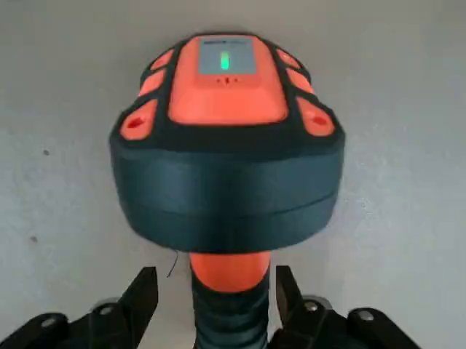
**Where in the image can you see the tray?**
No tray in view, so I can't say.

